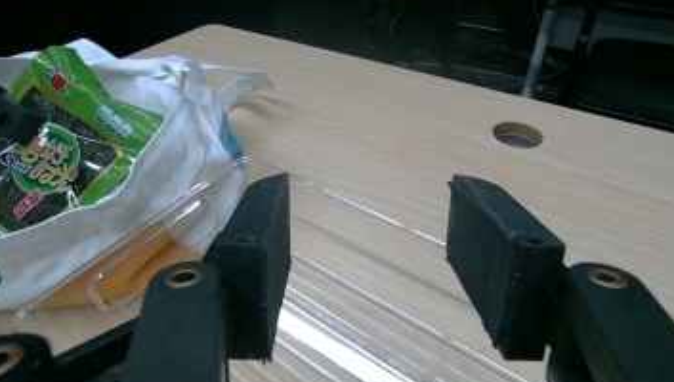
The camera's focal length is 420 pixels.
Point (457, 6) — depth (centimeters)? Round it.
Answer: 147
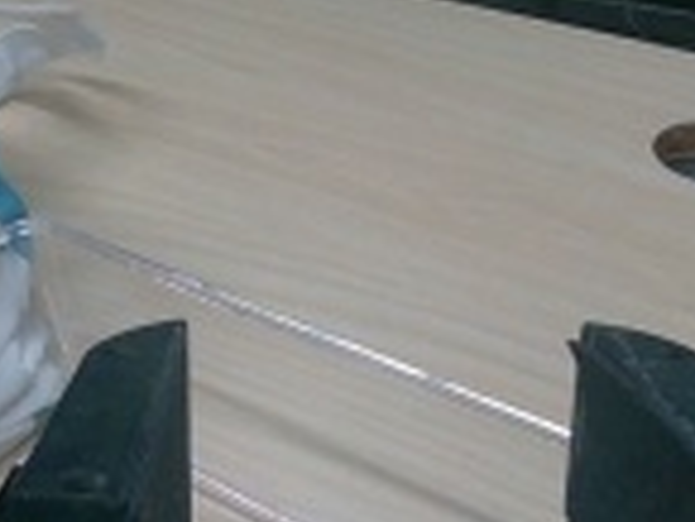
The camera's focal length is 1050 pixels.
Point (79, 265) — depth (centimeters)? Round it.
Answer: 39
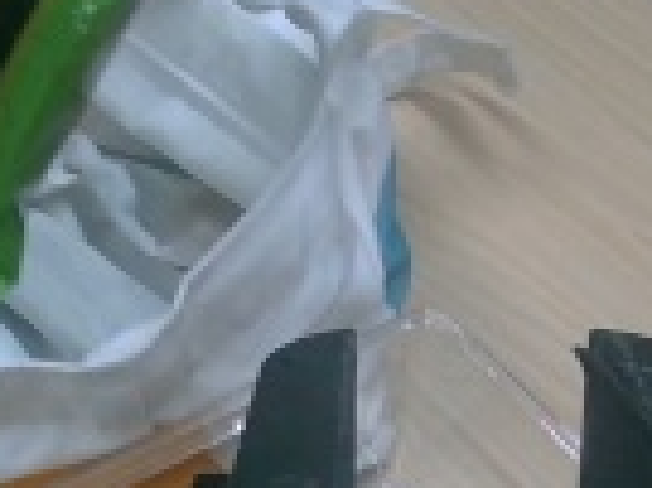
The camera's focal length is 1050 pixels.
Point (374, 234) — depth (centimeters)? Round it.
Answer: 30
